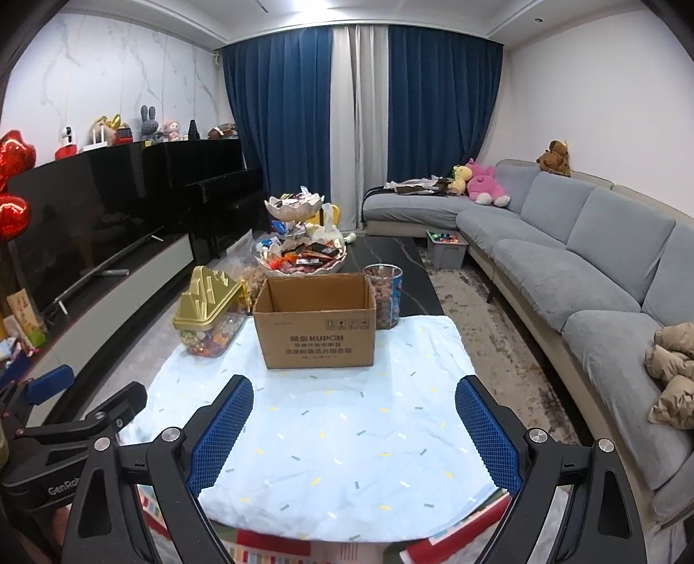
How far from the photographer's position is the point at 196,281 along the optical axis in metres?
0.585

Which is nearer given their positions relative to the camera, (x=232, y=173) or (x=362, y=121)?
(x=232, y=173)

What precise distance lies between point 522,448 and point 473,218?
1.911 meters

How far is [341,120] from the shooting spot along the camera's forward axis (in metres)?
2.425

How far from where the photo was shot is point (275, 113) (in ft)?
7.942

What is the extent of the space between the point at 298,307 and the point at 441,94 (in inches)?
110.58

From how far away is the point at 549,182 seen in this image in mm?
1576

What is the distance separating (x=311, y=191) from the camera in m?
2.747

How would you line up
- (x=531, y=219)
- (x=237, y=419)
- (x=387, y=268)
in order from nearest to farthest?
(x=237, y=419)
(x=387, y=268)
(x=531, y=219)

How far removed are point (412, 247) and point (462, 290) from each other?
647 mm

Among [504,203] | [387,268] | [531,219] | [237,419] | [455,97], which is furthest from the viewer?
[455,97]

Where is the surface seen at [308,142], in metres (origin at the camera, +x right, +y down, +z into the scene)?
(-0.400, -1.423, 2.542)

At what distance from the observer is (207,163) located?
2105 millimetres

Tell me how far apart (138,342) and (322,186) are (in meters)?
2.205

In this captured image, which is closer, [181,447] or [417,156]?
[181,447]

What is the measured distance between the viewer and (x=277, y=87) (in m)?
2.296

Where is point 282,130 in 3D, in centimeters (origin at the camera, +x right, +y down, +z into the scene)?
(-67.6, -157.4, 250.8)

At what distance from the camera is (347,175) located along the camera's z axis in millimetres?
2658

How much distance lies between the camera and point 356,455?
0.378 meters

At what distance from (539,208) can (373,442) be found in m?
2.048

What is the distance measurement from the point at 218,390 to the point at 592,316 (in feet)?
3.696

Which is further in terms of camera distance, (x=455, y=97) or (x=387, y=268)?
(x=455, y=97)

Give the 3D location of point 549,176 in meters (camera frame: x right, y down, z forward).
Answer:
(1.530, -0.836, 1.577)
